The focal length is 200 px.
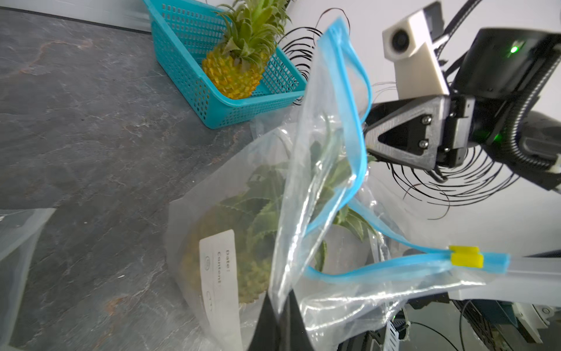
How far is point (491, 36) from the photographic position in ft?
0.627

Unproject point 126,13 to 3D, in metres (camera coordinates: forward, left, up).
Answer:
(0.418, 0.324, 0.328)

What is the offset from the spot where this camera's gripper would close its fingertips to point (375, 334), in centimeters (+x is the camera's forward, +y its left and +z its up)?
(28.5, -18.7, -23.5)

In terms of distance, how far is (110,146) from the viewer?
28.3 cm

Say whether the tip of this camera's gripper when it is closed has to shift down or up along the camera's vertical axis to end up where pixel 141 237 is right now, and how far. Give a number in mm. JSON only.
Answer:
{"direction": "down", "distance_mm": 22}

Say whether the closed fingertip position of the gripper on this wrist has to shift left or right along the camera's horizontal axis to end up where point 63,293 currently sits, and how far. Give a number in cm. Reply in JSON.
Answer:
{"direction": "left", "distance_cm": 21.2}

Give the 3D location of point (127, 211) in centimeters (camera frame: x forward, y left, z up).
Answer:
(25.6, 19.7, -4.2)

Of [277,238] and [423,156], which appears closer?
[277,238]

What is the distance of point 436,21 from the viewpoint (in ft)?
0.597

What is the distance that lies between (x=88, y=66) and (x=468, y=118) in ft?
1.716

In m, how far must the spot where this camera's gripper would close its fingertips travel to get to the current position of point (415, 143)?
0.180

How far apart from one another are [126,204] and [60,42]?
0.285 meters

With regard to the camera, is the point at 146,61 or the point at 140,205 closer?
the point at 140,205

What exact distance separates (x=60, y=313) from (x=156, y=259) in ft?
0.280

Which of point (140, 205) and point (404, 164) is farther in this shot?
point (140, 205)

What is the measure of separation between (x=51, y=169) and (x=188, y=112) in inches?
8.58

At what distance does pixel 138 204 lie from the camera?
0.877 ft

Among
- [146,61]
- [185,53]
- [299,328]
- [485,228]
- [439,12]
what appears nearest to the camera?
[299,328]

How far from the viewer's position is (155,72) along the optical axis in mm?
397

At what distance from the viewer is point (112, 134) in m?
0.292

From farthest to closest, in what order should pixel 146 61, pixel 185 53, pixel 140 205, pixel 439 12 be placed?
pixel 146 61 → pixel 185 53 → pixel 140 205 → pixel 439 12

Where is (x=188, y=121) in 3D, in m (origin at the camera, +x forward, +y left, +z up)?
(0.386, 0.177, 0.103)

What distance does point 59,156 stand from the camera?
9.54 inches

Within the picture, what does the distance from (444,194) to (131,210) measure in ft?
2.536

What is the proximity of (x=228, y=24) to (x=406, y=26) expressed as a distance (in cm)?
25.7

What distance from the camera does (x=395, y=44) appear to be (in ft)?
0.655

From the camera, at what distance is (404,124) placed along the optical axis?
193 millimetres
